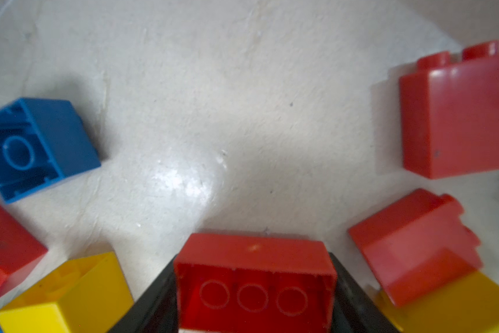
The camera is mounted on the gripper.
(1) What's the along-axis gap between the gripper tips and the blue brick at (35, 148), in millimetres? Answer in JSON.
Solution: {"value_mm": 14}
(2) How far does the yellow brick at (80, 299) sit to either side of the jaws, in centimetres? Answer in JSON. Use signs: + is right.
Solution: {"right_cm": -8}
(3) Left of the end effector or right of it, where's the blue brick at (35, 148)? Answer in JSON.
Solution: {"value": "left"}
